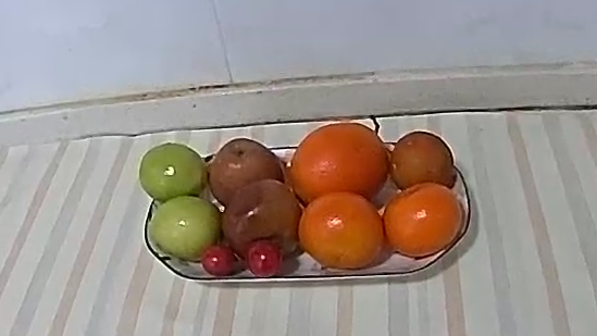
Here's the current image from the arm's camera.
Which side of the big orange at pixel (343,153), left or right from the camera's view, can a gripper come in from sideways with no risk of bumping the green apple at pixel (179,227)? -> right
Imagine showing someone this image flipped left-to-right; which object would they see farther right, the green apple or the big orange at pixel (343,153)? -> the green apple
